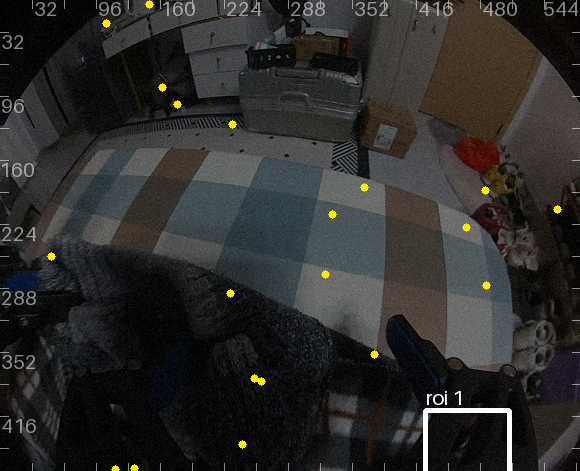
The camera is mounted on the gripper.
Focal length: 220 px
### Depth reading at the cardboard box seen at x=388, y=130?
I'd say 72 cm.

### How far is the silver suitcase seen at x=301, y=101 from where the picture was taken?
Somewhere near 65 cm.

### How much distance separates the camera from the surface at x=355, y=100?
Depth: 60 cm.

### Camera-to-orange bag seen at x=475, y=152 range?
Maybe 80 cm.

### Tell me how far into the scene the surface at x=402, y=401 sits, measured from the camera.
It's 10 cm away.

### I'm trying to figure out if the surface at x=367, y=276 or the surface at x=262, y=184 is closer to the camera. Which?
the surface at x=367, y=276

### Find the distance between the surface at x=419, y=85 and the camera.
The surface at x=419, y=85 sits about 62 cm away.

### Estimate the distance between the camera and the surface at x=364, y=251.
Roughly 15 cm from the viewpoint.

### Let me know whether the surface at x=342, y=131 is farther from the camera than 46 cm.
yes

